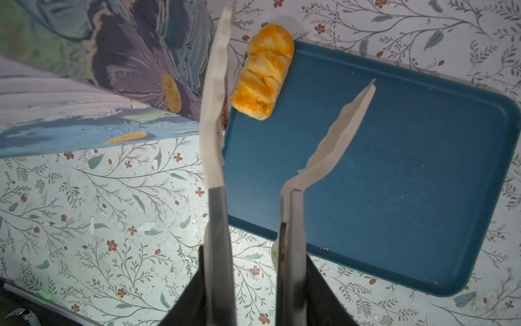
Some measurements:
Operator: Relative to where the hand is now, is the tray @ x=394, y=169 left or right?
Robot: Right, I think.
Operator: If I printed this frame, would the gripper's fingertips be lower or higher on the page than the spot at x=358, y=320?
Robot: In the frame, the gripper's fingertips appear higher than the spot at x=358, y=320.
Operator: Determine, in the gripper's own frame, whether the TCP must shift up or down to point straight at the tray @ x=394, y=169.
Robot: Shift down.
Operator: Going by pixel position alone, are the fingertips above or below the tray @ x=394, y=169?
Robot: In the photo, the fingertips are below the tray @ x=394, y=169.
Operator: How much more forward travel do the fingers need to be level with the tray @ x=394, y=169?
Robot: Around 6.3 inches to go.
